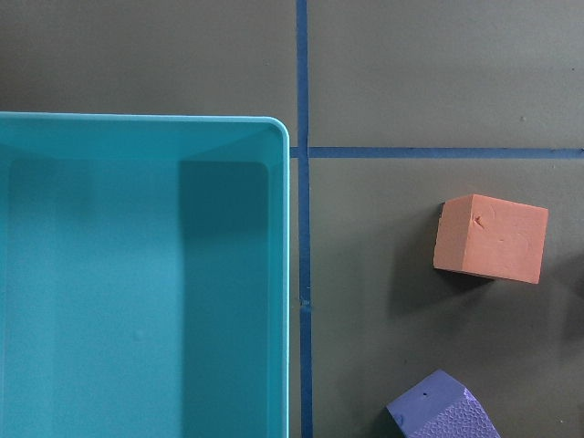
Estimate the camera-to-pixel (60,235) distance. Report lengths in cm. 36.5cm.
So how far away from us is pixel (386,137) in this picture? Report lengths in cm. It's about 39.1cm away.
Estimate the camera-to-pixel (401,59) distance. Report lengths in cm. 39.5cm from the camera.
